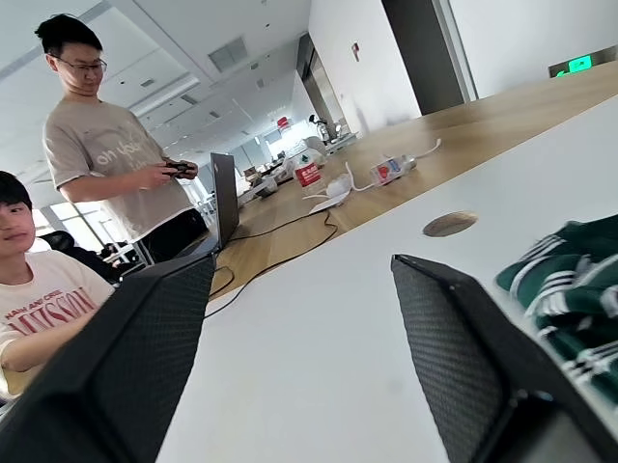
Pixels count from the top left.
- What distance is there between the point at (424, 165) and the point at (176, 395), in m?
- Approximately 0.561 metres.
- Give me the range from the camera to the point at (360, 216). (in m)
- Roughly 0.458 metres.
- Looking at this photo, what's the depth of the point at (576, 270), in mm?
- Somewhere near 146 millimetres.
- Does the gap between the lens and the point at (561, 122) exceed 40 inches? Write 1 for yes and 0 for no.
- 0
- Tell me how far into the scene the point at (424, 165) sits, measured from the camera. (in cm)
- The camera is 54.1 centimetres from the point at (424, 165).
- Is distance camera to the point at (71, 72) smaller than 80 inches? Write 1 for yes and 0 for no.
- 1
